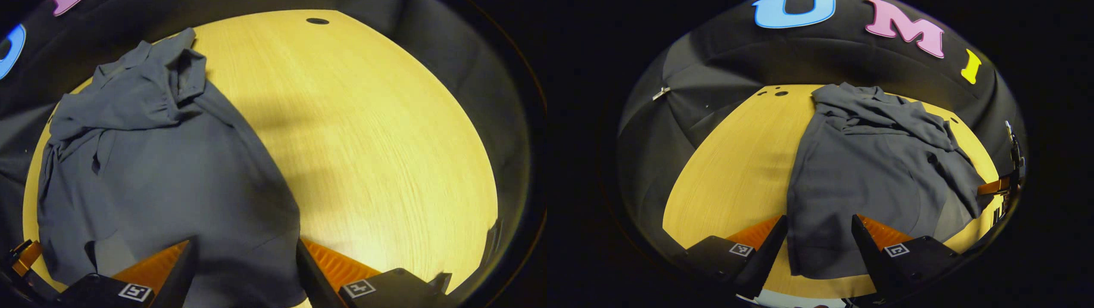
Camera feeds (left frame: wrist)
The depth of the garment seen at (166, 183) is 17.2 centimetres.
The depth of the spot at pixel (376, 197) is 15.8 centimetres.
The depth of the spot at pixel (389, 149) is 18.0 centimetres.
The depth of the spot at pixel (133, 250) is 13.4 centimetres.
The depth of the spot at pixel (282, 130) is 20.3 centimetres.
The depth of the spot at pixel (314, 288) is 8.6 centimetres.
